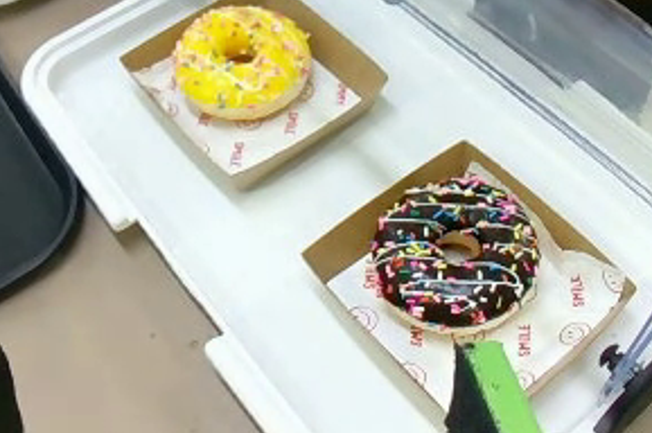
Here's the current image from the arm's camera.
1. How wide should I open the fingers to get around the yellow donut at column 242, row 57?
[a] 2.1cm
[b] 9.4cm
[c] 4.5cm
b
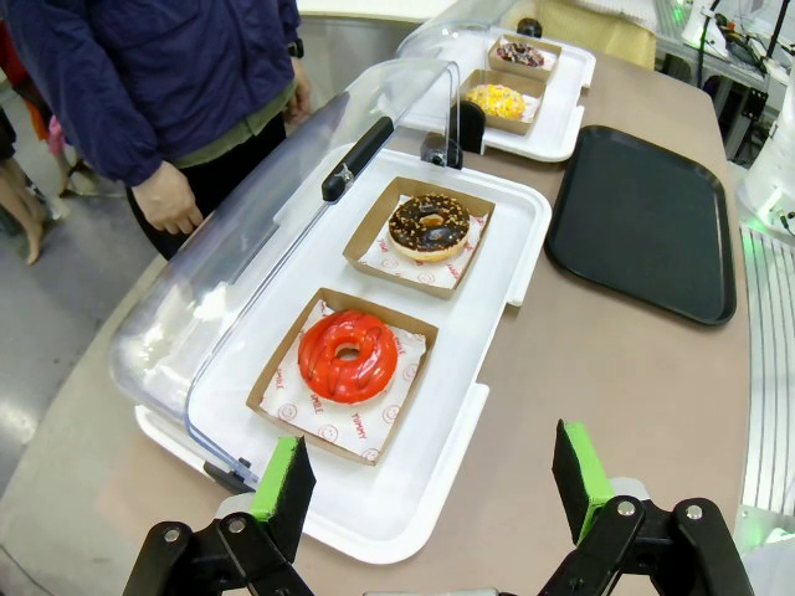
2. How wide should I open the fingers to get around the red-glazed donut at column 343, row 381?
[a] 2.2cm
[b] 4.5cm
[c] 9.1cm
c
